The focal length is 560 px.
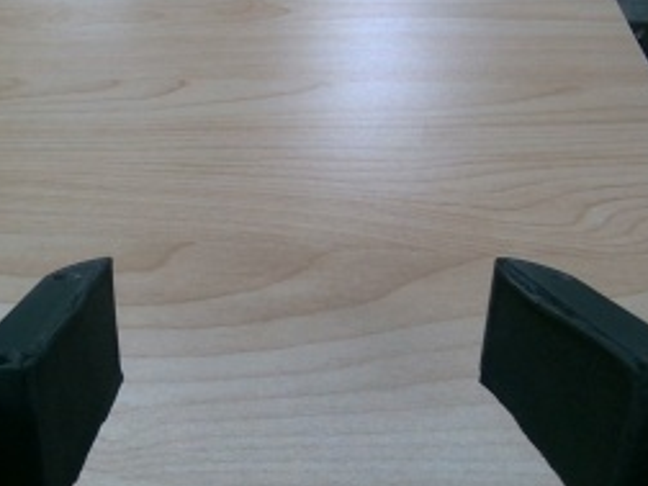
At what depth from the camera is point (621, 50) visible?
284 mm

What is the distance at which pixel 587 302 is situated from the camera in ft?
0.277

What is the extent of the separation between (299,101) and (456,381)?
0.142 meters

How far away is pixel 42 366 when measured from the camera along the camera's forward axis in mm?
65

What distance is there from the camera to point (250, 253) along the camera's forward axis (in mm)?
203

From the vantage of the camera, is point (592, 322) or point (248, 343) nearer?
point (592, 322)

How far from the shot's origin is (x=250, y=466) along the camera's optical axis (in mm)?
158

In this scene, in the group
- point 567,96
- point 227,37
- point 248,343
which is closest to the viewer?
point 248,343

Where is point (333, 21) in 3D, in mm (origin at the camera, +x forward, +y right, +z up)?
(294, 4, 114)

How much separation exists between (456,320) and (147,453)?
0.107 m

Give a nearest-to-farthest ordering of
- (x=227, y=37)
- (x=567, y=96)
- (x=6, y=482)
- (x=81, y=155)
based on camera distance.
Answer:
(x=6, y=482), (x=81, y=155), (x=567, y=96), (x=227, y=37)

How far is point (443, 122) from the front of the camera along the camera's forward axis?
0.250 meters

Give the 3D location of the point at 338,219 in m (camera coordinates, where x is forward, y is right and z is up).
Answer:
(0.215, 0.005, 0.009)

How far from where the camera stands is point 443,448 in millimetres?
165

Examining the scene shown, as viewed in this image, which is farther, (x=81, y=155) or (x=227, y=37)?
(x=227, y=37)

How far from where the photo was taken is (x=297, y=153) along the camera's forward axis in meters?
0.236

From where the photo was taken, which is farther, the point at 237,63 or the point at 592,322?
the point at 237,63

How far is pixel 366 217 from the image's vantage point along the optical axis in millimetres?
216

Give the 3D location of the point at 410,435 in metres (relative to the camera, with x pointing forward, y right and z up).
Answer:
(0.167, 0.025, -0.057)

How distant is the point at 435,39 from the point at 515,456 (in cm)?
20.1

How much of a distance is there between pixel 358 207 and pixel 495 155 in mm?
63

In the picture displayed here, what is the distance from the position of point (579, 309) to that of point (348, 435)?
0.328ft

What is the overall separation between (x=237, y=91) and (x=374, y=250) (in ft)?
0.350
